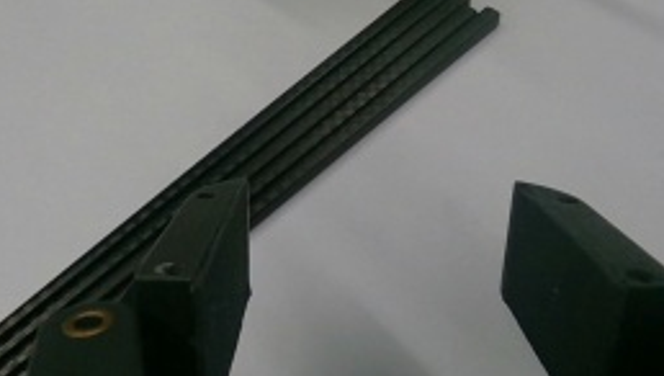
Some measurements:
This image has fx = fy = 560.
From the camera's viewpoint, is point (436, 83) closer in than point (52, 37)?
yes
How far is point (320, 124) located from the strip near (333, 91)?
0.6 in
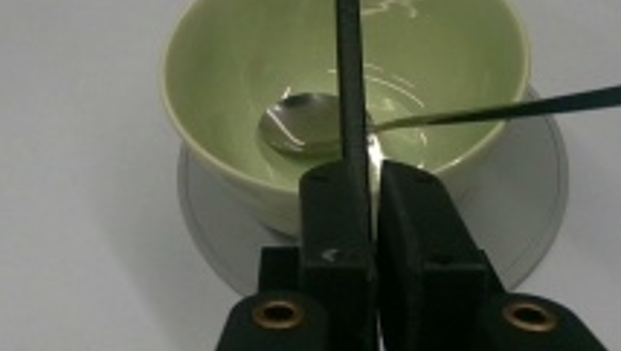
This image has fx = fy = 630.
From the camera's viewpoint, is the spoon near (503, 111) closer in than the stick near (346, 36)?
no
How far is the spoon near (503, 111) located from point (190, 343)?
5.2 in
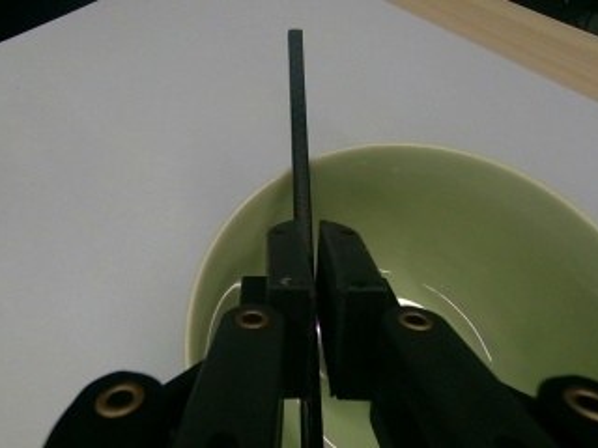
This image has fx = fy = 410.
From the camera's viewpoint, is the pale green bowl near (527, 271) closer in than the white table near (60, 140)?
yes
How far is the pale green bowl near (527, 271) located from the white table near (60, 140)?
10.4 in
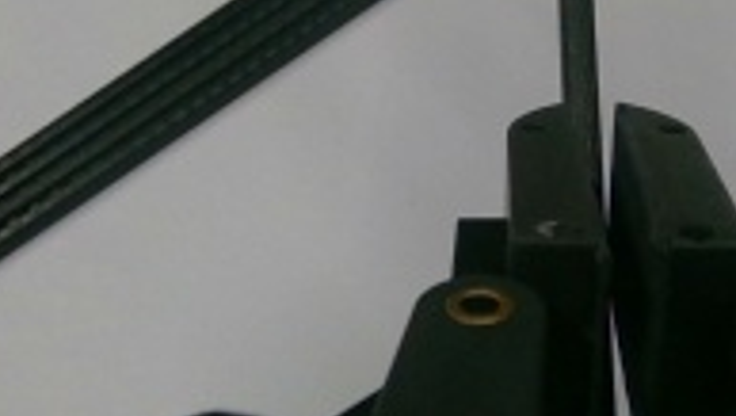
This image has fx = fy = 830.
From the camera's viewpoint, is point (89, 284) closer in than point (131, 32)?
yes
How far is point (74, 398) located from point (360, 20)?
4.0 in
